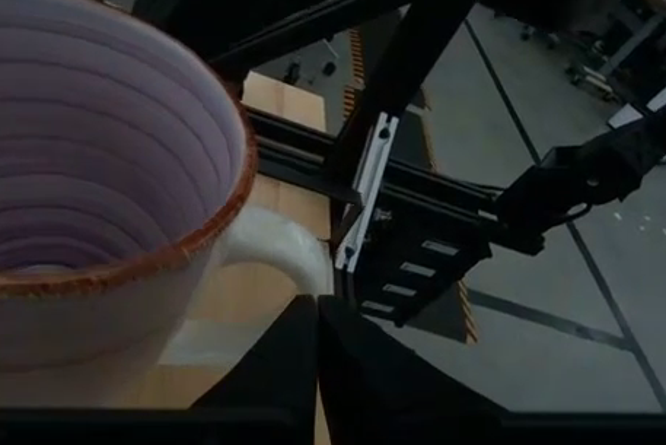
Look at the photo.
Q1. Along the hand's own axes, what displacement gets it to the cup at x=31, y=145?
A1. left: 82 millimetres, up: 34 millimetres and forward: 41 millimetres

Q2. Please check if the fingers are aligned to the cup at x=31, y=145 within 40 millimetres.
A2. nope

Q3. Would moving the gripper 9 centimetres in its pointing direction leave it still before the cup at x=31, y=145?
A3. nope

